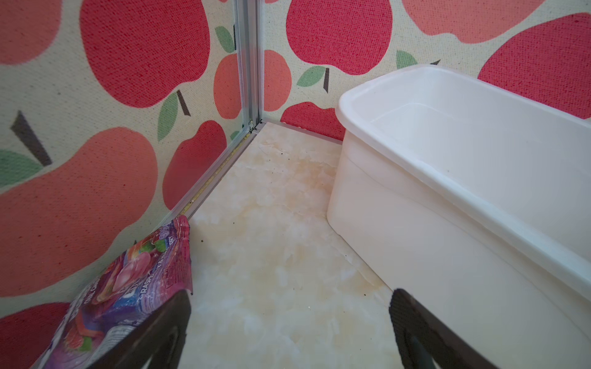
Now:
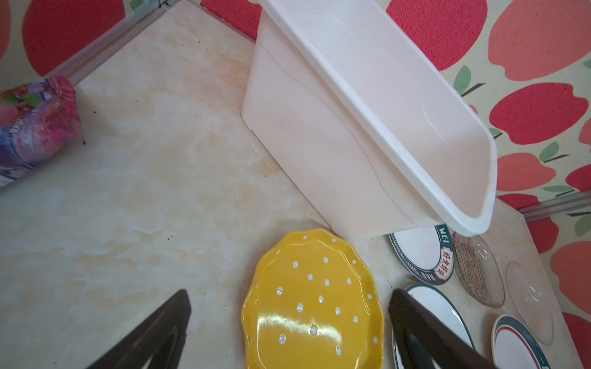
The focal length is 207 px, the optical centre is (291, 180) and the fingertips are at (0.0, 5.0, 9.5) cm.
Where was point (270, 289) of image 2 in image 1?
out of view
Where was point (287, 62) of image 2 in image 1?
[383, 174]
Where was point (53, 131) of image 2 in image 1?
[170, 286]
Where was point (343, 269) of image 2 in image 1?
out of view
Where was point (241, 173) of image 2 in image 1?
[335, 294]
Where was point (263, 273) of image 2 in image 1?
out of view
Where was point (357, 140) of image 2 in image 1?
[521, 270]
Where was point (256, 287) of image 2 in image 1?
out of view
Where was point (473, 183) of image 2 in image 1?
out of view
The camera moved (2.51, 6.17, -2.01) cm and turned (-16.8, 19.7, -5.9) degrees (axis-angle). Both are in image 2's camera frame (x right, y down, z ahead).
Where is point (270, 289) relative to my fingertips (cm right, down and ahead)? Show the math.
Same point in image 1: out of view, so can't triangulate
Depth ≈ 25.4 cm
Right of the camera ≈ -2.6 cm
Down from the camera ≈ 12.5 cm
From the fingertips = (right, down, depth) - fingertips = (-2.6, 12.5, 25.4) - (0.0, 5.0, 9.5) = (-2.6, 7.5, 15.9) cm
Between the fingers? no
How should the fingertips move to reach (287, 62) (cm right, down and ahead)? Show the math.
Same point in image 1: (383, 174)
Lens distortion: small, but non-square pixels can throw off triangulation
Depth ≈ 22.6 cm
Right of the camera ≈ -0.4 cm
Down from the camera ≈ -12.1 cm
From the fingertips = (right, down, depth) - fingertips = (-0.4, -12.1, 22.6) - (0.0, 5.0, 9.5) = (-0.4, -17.1, 13.1) cm
Between the fingers? no
